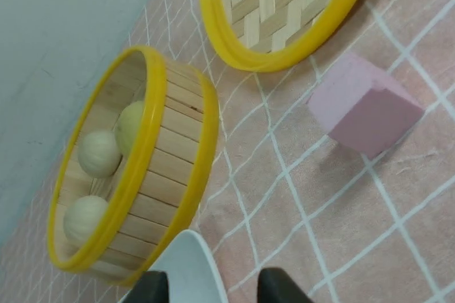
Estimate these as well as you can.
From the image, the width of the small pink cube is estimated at 1.9 inches.
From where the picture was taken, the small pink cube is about 9.6 inches away.
